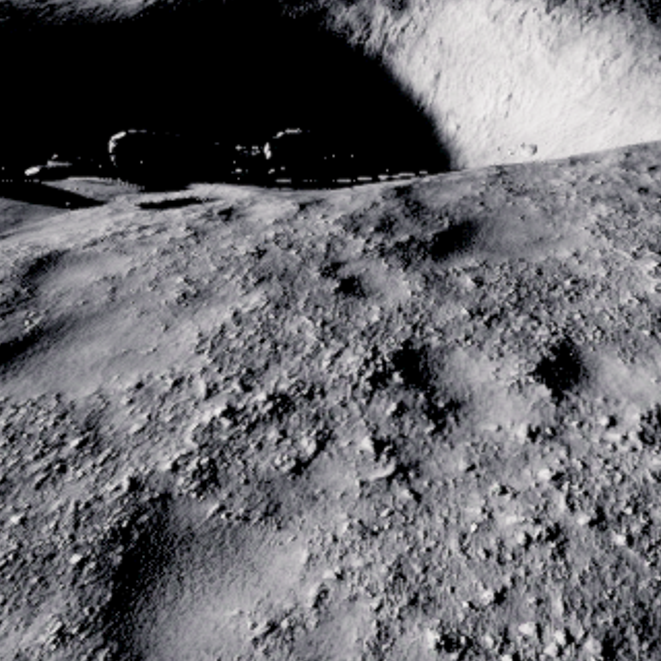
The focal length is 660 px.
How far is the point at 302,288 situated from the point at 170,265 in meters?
1.43

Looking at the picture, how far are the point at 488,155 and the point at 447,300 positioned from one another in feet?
213

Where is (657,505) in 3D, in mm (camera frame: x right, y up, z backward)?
(1762, -933, -3477)

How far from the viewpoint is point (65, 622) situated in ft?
10.3

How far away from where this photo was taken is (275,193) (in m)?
9.39

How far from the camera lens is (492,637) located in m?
2.91

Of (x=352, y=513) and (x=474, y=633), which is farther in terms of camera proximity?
(x=352, y=513)

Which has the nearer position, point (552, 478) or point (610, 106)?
point (552, 478)

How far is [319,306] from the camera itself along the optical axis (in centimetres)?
554

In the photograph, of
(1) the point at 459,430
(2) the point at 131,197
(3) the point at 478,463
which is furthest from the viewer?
(2) the point at 131,197

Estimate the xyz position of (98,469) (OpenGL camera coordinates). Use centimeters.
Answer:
(-137, -82, -402)

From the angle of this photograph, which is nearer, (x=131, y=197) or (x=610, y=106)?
(x=131, y=197)

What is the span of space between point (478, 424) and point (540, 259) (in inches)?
103

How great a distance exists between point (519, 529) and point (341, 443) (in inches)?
46.3

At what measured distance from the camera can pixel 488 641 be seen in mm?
2897

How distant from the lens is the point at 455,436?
4.04m

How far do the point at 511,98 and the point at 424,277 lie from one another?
233 ft

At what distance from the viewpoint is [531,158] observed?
62.3 metres

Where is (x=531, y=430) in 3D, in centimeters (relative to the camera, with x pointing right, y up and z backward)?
(125, -62, -404)

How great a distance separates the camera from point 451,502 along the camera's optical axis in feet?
11.8

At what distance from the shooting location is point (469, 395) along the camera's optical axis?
438 centimetres

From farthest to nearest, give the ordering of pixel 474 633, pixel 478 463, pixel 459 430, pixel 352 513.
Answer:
pixel 459 430 > pixel 478 463 > pixel 352 513 > pixel 474 633

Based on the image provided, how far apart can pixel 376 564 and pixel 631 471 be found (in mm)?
1575
